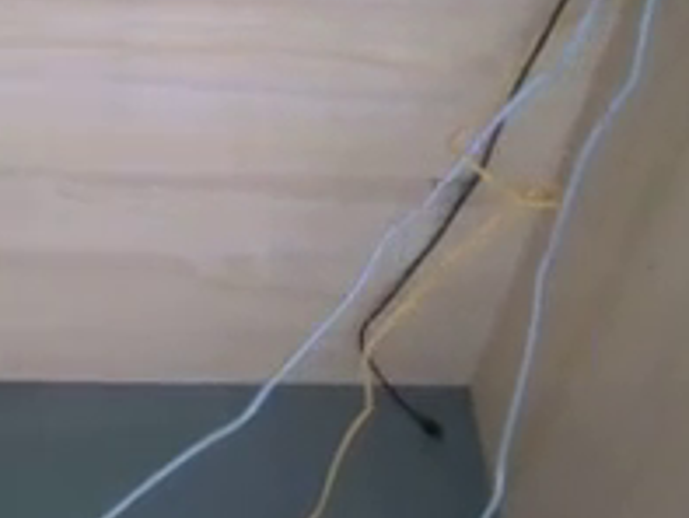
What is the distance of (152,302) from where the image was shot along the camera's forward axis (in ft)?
4.08

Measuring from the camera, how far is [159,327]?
1.27 metres

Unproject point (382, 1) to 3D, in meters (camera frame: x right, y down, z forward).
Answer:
(0.030, -0.210, 1.003)

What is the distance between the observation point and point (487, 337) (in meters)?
1.34

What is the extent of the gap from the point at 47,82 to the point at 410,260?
42.4 cm

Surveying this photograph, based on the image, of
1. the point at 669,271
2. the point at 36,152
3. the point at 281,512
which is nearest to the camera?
the point at 669,271

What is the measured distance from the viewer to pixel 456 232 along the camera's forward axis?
1211mm

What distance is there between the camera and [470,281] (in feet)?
4.16

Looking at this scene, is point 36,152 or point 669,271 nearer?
point 669,271

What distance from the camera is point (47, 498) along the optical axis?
122.6cm

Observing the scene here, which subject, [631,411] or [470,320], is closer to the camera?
[631,411]

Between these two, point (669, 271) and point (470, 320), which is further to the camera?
point (470, 320)

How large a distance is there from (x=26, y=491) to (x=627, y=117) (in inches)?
28.05

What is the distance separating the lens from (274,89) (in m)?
1.06

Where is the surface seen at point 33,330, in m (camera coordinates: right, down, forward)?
(-0.340, 0.085, 1.258)

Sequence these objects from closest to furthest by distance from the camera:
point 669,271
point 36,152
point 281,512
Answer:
1. point 669,271
2. point 36,152
3. point 281,512

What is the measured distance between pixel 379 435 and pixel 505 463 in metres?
0.15

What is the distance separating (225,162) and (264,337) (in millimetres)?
266

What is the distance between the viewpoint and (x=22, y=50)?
0.99 metres

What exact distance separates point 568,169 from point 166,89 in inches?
15.13

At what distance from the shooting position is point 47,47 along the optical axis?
99.3cm

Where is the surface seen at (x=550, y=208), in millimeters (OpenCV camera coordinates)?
(196, -43, 1176)

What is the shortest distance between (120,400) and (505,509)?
43.9cm
